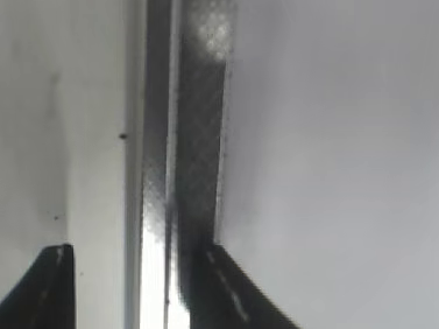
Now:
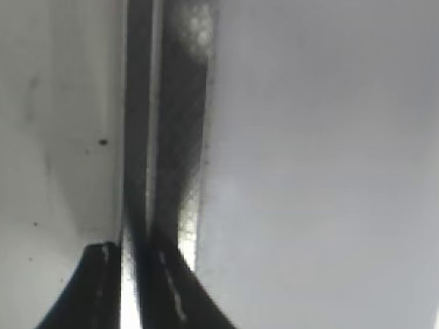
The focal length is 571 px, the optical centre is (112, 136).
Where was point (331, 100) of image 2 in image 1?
[353, 94]
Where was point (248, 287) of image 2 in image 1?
[270, 281]
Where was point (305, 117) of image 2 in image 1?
[327, 111]
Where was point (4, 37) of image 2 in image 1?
[29, 34]
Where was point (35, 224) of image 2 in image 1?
[59, 217]
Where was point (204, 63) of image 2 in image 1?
[222, 58]
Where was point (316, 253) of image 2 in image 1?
[338, 248]
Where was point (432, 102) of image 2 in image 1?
out of view
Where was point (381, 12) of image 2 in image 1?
[403, 5]
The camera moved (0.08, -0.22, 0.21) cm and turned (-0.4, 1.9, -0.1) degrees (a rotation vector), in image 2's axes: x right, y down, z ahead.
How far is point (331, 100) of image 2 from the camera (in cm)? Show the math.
Match in image 1: (353, 94)
Lens distortion: small
Without the rotation = (353, 94) rotated by (0.4, -1.9, 0.1) degrees = (331, 91)
Disparity in y = 91 − 100 = -9 px, too small to triangulate
Depth ≈ 12.4 cm
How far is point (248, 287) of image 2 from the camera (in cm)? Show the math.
Match in image 1: (270, 281)
Lens distortion: small
Without the rotation = (270, 281) rotated by (0.4, -1.9, 0.1) degrees = (249, 276)
Disparity in y = 276 − 287 = -11 px
Pixels from centre = 276 − 136 = 140 px
Depth = (focal length × move down − pixels from centre × move ahead) / disparity = (571 × (-0.22) − 140 × 0.21) / (-11) = (-125.62 − 29.4) / (-11) = -155.02 / (-11) = 14.1 cm
